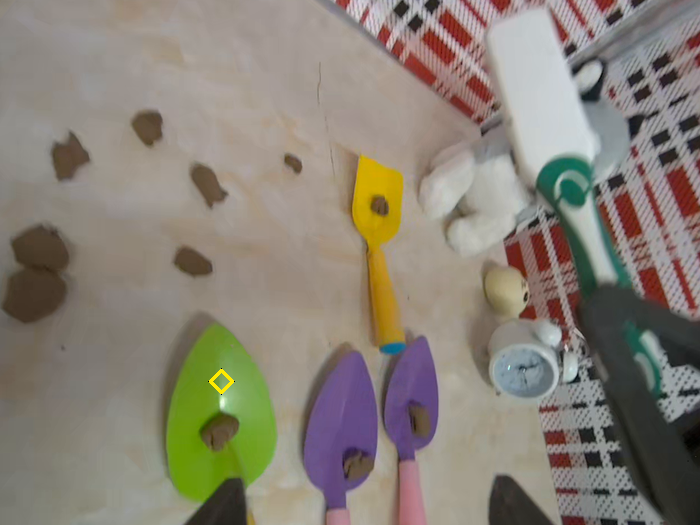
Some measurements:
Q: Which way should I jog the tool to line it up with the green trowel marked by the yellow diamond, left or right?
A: left
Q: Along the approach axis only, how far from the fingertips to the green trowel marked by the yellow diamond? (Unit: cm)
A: 14.0
